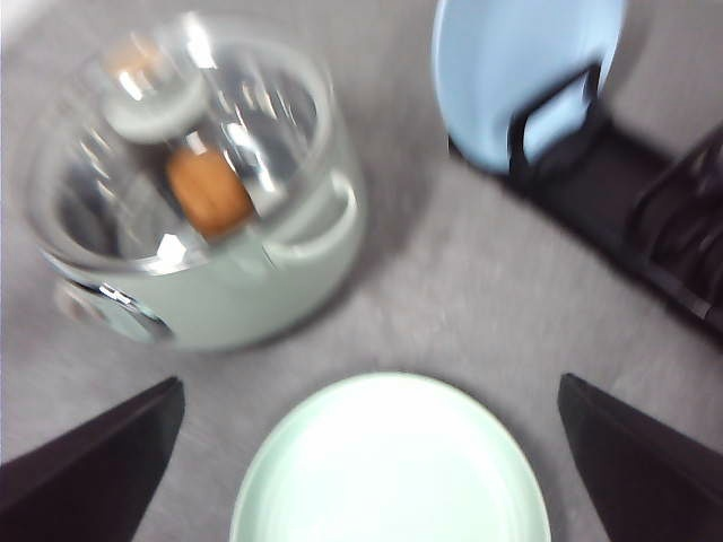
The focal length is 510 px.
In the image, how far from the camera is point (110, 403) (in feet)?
1.393

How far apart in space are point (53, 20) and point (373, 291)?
0.722 m

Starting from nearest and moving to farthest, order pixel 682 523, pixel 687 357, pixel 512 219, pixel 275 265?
1. pixel 682 523
2. pixel 275 265
3. pixel 687 357
4. pixel 512 219

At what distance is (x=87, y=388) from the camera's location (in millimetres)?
436

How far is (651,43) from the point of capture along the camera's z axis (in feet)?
1.791

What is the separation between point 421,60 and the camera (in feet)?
1.948

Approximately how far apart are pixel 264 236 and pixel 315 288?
7.5cm

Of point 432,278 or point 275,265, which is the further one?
point 432,278

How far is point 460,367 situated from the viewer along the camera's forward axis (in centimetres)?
39.3

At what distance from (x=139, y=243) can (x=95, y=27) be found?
51.0 cm

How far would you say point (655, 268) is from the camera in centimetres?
38.6

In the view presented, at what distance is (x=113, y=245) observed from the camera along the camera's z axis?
40.4cm

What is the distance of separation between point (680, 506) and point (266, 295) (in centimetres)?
30.8

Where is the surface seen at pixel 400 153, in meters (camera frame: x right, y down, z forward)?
(0.030, -0.119, 0.523)

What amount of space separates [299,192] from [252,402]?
177 millimetres

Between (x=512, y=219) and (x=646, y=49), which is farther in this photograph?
(x=646, y=49)

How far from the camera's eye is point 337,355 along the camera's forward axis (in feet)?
1.359

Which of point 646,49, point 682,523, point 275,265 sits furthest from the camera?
point 646,49

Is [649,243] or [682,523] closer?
[682,523]

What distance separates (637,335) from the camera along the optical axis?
385 millimetres

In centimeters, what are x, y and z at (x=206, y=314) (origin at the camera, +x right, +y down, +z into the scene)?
(-11.4, 3.1, 35.4)

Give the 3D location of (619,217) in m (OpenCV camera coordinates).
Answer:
(0.209, -0.044, 0.432)

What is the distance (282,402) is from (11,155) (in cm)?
50.2
